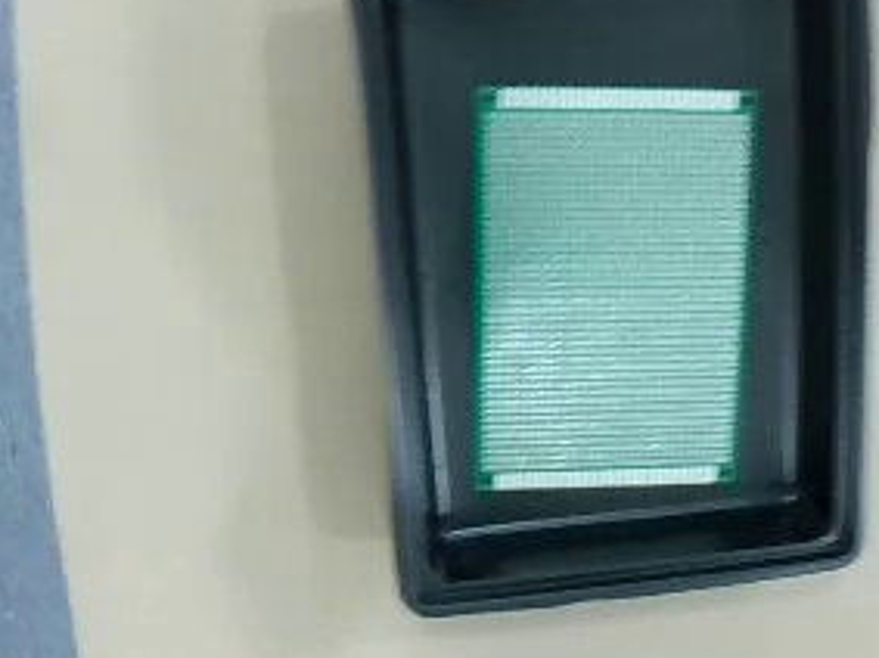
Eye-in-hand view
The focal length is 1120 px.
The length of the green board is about 4.7 inches.
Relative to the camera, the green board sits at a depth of 12.7 inches.
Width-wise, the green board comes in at 3.2 inches.
